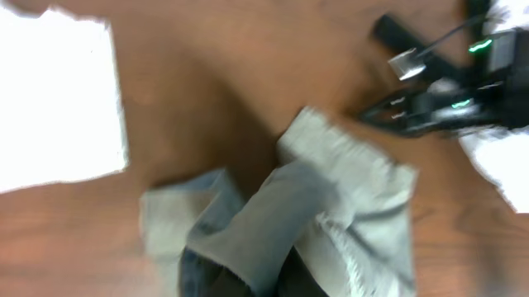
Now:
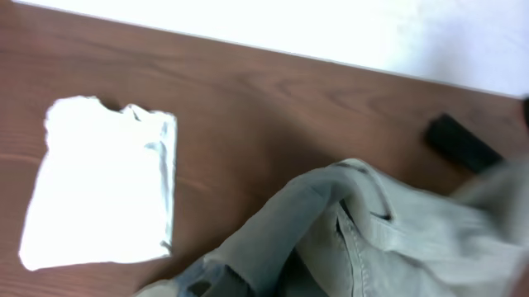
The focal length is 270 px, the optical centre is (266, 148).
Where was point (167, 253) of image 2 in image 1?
[121, 167]
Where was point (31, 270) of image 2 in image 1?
out of view
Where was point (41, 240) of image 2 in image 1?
out of view
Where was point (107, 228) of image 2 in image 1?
[48, 145]
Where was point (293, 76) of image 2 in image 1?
out of view
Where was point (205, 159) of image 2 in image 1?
[149, 72]
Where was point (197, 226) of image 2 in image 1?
[151, 138]
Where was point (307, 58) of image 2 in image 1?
out of view
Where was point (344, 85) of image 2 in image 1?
out of view
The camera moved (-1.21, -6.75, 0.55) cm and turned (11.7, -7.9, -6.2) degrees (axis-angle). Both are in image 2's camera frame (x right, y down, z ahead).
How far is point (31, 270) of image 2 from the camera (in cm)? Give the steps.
In image 1: out of view, so can't triangulate
Estimated depth ≈ 34.3 cm
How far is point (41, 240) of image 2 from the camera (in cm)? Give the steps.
In image 1: out of view, so can't triangulate
Estimated depth ≈ 34.2 cm
